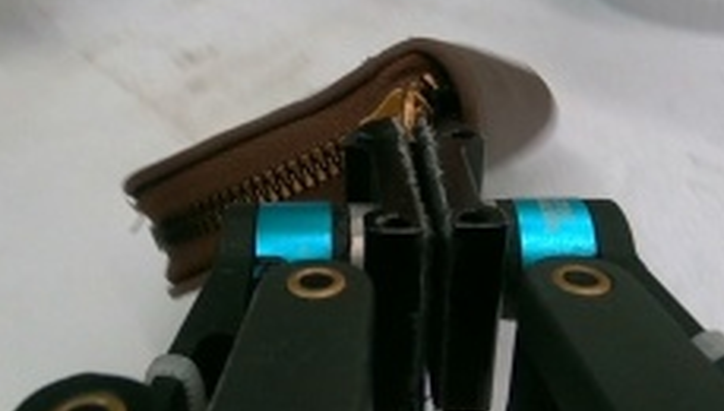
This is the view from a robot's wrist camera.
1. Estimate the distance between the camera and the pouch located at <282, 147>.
167 millimetres.
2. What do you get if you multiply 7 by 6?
Multiplying 7 by 6 gives 42.
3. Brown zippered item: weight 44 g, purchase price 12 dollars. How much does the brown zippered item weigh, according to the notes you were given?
It weighs 44 g.
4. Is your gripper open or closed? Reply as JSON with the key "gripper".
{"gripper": "closed"}
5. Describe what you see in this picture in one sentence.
A black gripper with bright blue cylindrical parts is at the zipper of a brown pouch with brass-coloured teeth, against a whitish surface.
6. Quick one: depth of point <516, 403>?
82 millimetres.
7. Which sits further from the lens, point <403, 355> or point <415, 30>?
Point <415, 30>.
